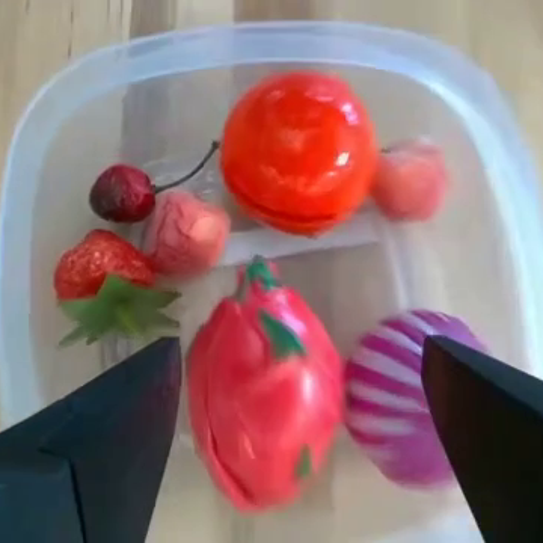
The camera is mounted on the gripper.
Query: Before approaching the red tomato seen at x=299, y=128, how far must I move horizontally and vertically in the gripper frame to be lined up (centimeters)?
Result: right: 0.1cm, then up: 4.5cm
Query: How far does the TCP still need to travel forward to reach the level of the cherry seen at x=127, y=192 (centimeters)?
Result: about 7.0cm
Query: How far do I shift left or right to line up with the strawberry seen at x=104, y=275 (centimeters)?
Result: left: 6.0cm
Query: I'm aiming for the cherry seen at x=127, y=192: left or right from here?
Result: left
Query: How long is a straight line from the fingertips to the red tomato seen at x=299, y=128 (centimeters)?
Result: about 7.6cm
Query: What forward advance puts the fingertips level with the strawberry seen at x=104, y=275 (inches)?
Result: about 1.9in
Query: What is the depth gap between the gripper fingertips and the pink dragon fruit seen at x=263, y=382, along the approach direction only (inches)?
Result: about 0.6in
